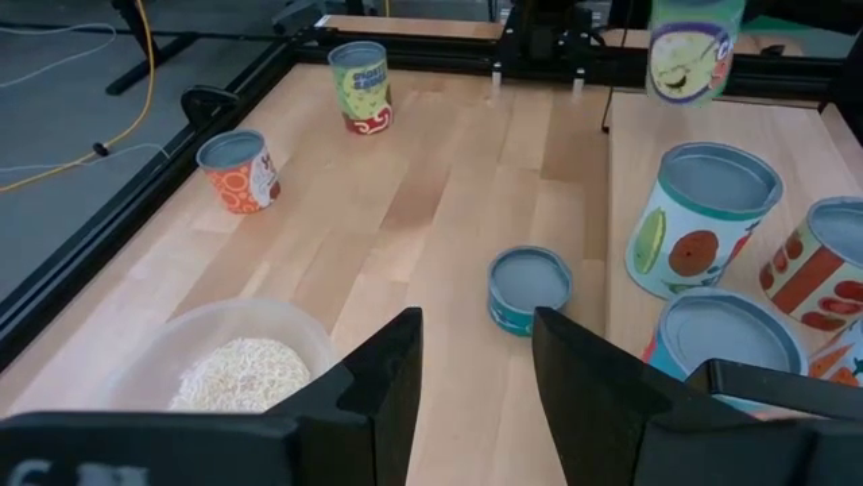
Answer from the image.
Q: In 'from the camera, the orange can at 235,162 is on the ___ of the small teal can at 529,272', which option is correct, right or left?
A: left
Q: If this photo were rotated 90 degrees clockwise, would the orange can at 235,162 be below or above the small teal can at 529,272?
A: above
